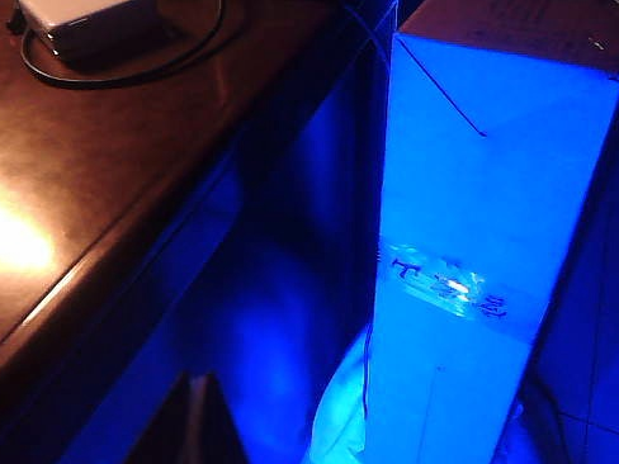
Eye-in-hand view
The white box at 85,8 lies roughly 14 in from the fingertips.
